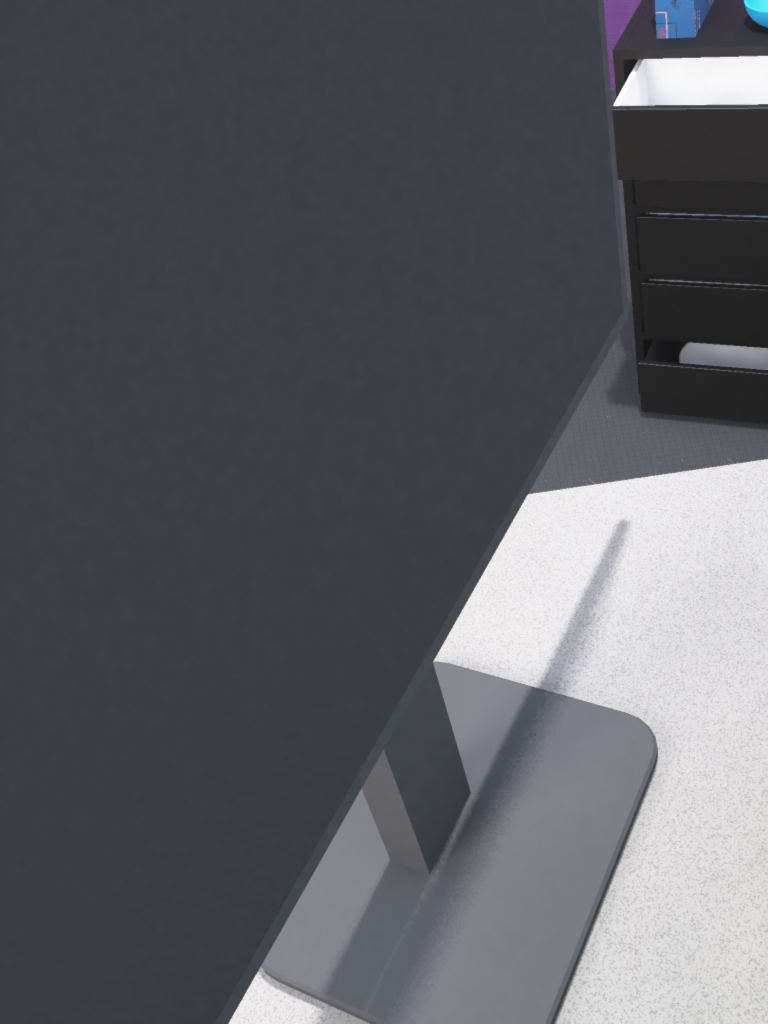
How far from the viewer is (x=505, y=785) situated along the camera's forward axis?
67.2cm

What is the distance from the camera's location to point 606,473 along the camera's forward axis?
2178 mm

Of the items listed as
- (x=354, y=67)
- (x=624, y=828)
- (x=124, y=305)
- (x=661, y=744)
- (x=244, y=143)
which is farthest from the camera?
(x=661, y=744)

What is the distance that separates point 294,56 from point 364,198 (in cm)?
6.6

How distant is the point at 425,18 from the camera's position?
44.4 cm

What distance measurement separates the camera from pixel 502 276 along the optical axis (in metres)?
0.551

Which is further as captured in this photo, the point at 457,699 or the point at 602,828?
the point at 457,699

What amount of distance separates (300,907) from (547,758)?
0.164m

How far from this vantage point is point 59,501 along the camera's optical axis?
322 mm

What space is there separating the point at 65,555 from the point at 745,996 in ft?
1.396

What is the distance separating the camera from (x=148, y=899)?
0.395 meters

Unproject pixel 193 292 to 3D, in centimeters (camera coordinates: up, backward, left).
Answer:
(6.7, -35.5, 5.8)

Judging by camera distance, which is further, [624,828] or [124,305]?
[624,828]

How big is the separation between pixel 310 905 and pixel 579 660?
0.225m

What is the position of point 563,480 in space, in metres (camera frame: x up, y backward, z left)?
(0.059, -2.188, -0.337)

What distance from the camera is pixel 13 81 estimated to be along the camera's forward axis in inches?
11.06

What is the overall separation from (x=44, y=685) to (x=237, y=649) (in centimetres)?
9.4

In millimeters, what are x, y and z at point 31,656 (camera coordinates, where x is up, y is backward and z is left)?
(-40, -324, 98)

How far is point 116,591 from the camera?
0.350 metres

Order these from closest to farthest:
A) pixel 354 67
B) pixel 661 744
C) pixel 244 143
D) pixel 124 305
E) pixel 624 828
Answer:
pixel 124 305, pixel 244 143, pixel 354 67, pixel 624 828, pixel 661 744

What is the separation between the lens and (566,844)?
2.093 ft

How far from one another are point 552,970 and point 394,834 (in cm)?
10.5
